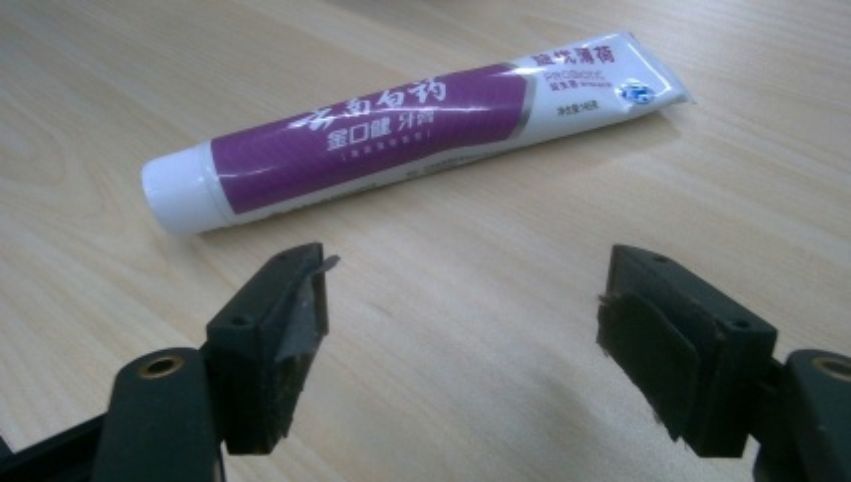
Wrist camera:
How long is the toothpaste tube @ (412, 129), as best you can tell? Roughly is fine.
19 cm
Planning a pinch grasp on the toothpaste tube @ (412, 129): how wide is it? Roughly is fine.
3 cm
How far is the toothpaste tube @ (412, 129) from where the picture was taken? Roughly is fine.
15 cm
